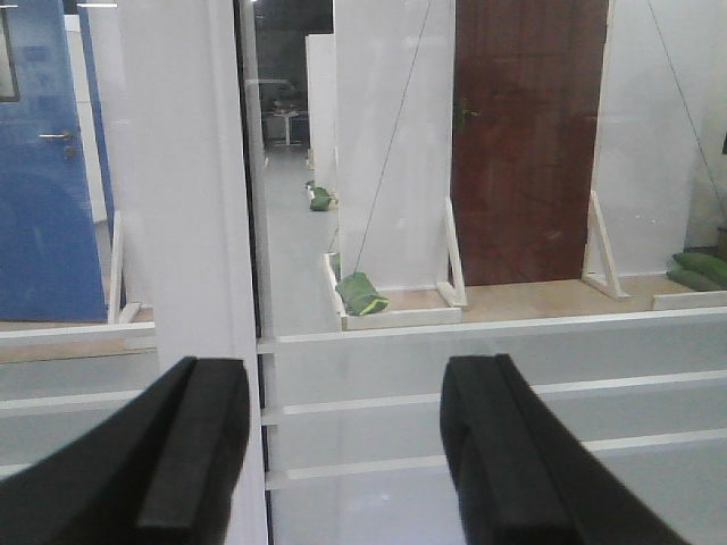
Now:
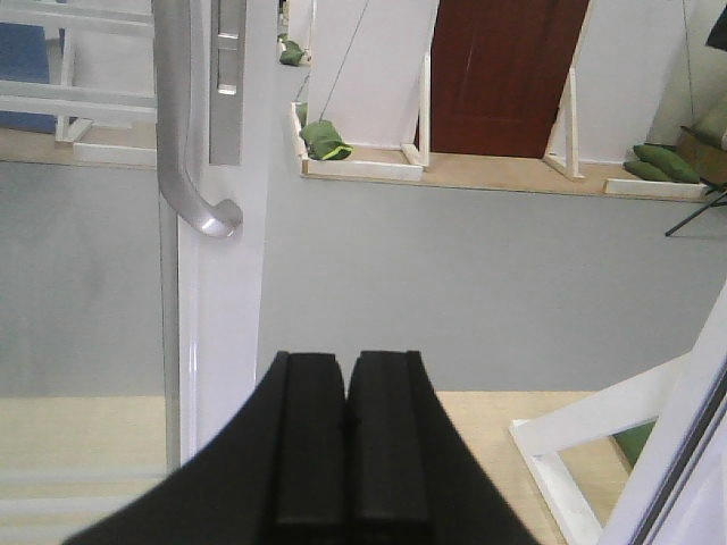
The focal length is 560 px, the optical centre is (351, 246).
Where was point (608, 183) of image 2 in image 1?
[655, 300]
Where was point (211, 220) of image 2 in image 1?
out of view
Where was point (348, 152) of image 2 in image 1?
[384, 304]
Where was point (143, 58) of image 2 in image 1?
hidden
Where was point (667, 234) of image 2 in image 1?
out of view
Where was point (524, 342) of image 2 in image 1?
hidden
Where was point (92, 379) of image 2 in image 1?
out of view
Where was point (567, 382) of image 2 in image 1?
out of view
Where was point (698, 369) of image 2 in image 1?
out of view
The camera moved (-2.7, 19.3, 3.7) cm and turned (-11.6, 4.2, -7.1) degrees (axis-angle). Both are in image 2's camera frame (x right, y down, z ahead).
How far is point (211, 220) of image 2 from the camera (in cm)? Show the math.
Same point in image 1: out of view, so can't triangulate
Depth: about 44.8 cm
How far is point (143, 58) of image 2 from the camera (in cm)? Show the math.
Same point in image 1: hidden, so can't triangulate
Depth: about 43.1 cm
